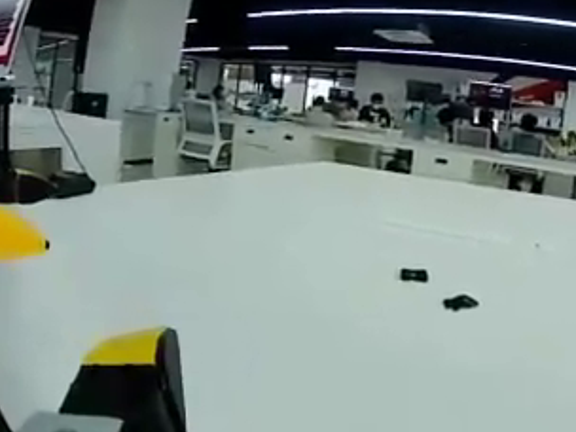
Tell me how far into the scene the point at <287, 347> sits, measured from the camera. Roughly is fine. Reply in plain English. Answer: The point at <287, 347> lies at roughly 28 cm from the camera.
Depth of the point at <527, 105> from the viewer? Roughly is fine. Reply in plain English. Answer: Measured from the camera, the point at <527, 105> is 404 cm away.
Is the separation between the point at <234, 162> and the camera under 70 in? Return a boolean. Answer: false
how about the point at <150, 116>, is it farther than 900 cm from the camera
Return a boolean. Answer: false
